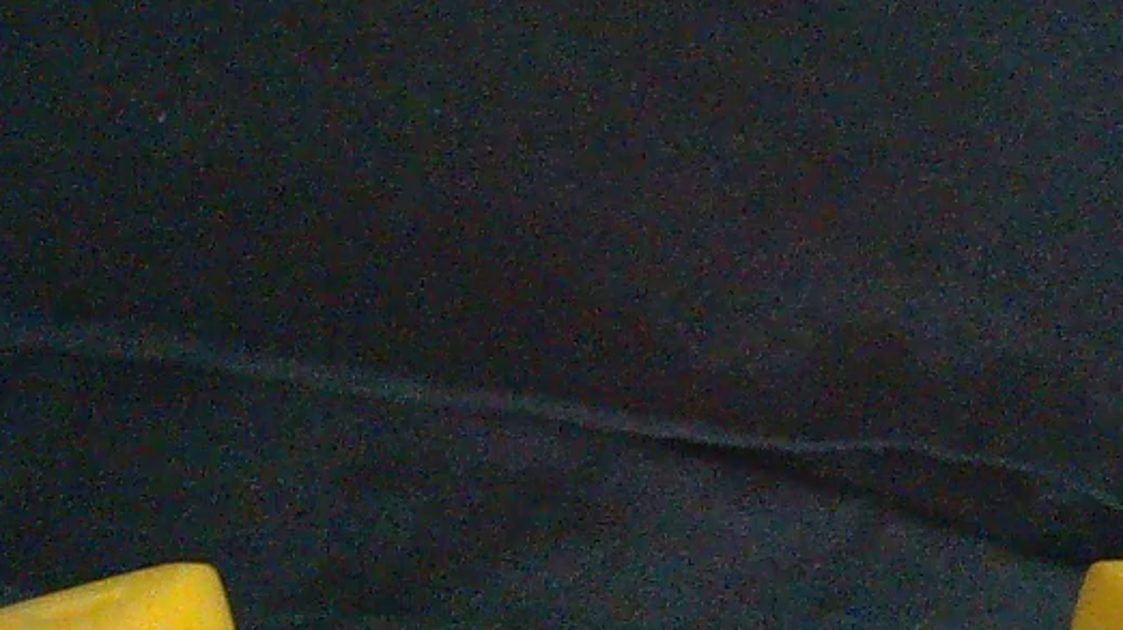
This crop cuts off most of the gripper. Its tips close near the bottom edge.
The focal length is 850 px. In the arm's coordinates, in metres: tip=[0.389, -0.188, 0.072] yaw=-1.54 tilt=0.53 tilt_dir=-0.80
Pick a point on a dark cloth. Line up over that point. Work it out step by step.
Dark cloth: at (652, 244)
Where the gripper would land: (532, 484)
Offset right in the image ≈ 0.021 m
Offset up in the image ≈ 0.037 m
Image right, in the arm's axes = (cos(yaw), sin(yaw)) = (cos(-1.54), sin(-1.54)) = (0.031, -1.000)
Image up, in the arm's axes = (-sin(yaw), cos(yaw)) = (1.000, 0.031)
Move = offset right × image right + offset up × image up = 0.021 × (0.031, -1.000) + 0.037 × (1.000, 0.031) = (0.038, -0.020) m
Target = tip + move = (0.389, -0.188) + (0.038, -0.020) = (0.427, -0.208) m
Distance to move = √(0.038² + (-0.020)²) = 0.043 m
Lined up to begin with (within 0.02 m)? 0.043 ≥ 0.02, so no
